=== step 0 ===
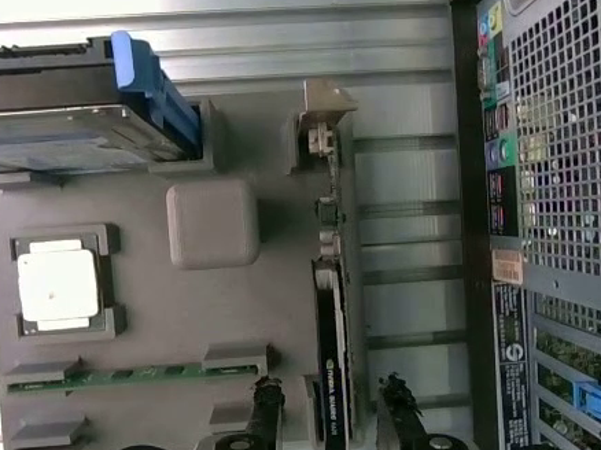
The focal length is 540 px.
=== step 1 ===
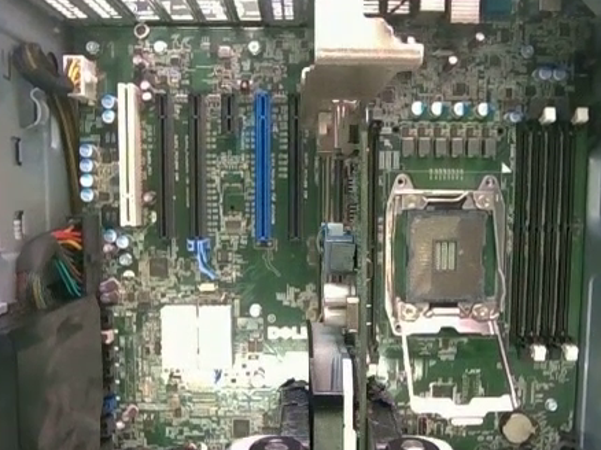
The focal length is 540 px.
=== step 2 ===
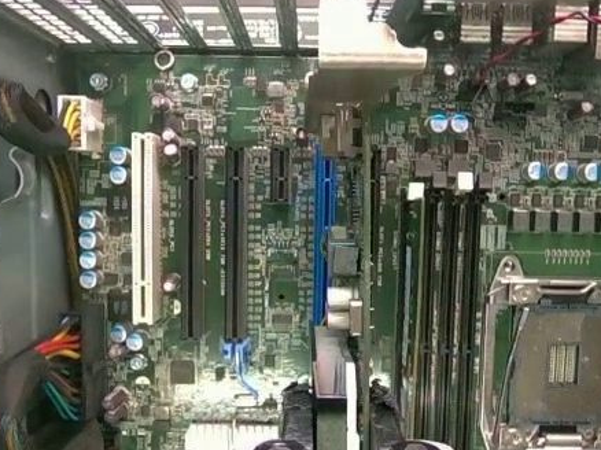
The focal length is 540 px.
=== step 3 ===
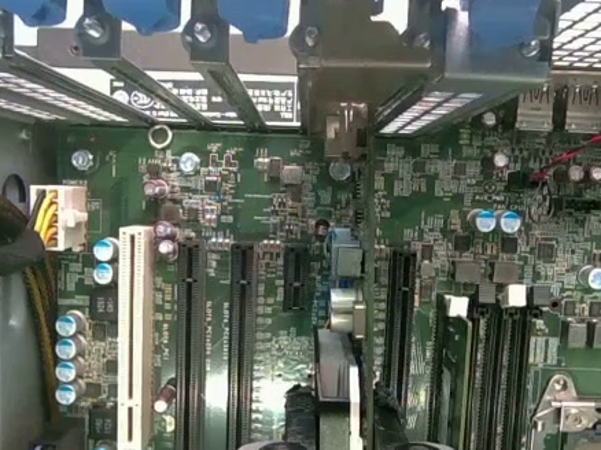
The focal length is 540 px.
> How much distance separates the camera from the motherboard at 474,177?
210 millimetres
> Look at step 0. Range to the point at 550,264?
246 millimetres
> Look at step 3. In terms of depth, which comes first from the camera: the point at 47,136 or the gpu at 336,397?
the gpu at 336,397
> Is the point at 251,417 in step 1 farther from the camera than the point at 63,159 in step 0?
yep
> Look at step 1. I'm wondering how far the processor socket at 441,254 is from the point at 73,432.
237 millimetres
